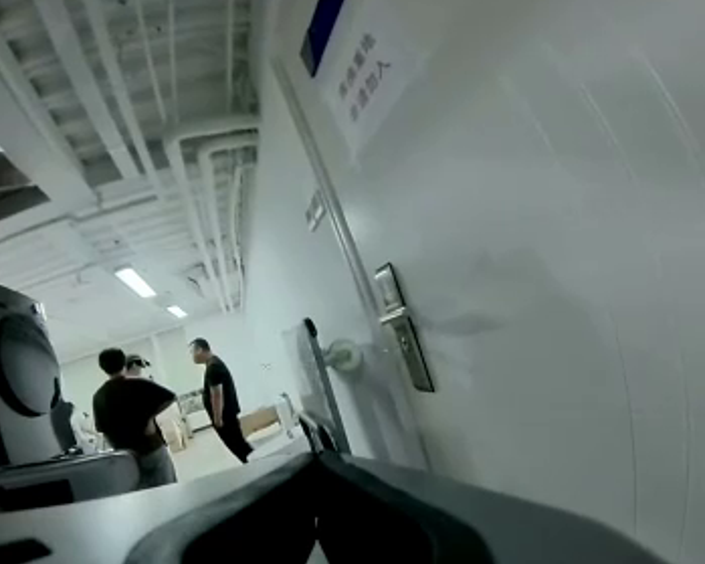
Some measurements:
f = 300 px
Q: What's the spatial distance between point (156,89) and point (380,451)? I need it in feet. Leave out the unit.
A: 6.7
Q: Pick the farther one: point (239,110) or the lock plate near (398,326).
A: point (239,110)
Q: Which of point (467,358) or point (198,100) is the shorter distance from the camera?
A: point (467,358)
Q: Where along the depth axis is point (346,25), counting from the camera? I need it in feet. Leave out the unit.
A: 1.9
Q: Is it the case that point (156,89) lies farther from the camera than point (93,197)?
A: no
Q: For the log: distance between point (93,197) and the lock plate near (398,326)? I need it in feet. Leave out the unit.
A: 6.7
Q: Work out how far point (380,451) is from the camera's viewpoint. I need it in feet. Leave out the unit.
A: 3.9
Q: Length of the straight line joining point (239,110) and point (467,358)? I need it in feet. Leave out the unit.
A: 5.4
